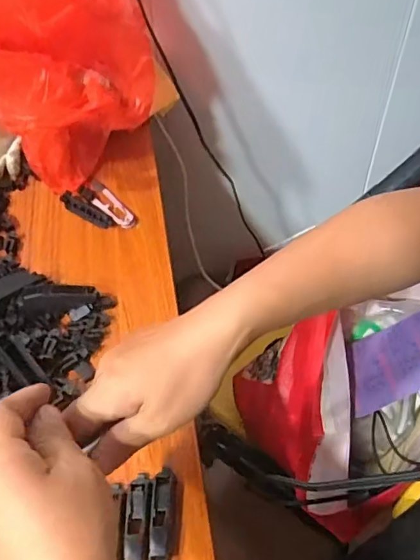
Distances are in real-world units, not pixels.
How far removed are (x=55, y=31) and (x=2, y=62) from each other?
0.072 metres

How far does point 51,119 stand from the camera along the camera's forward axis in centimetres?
49.7

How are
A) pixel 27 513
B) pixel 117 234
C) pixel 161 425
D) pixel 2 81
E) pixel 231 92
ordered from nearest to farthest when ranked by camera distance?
pixel 27 513 → pixel 161 425 → pixel 2 81 → pixel 117 234 → pixel 231 92

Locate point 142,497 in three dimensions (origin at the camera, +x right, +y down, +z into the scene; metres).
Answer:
(-0.051, 0.171, 0.392)

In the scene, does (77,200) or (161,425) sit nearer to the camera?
(161,425)

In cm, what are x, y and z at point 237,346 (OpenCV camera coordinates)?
(1.9, 4.3, 31.4)

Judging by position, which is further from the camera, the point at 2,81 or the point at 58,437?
the point at 2,81

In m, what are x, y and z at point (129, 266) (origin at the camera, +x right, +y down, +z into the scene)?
(-0.086, -0.014, 0.566)

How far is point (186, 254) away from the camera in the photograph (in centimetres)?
104.5

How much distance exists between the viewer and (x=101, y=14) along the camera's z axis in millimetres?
527

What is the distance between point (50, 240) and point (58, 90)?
0.156 meters

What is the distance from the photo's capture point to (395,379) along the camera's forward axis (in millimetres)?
596

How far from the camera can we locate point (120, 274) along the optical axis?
55.8 centimetres

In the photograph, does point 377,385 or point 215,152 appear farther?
point 215,152

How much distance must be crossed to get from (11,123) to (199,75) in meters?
0.399

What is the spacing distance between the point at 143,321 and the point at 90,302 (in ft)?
0.181

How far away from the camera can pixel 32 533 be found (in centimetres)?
21.4

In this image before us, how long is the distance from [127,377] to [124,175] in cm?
40.0

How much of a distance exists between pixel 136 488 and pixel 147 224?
0.995ft

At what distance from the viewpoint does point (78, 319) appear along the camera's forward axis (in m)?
0.506

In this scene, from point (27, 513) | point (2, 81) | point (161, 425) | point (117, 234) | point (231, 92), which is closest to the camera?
point (27, 513)

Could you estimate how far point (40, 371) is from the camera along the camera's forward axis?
457 mm

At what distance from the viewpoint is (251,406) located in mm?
732
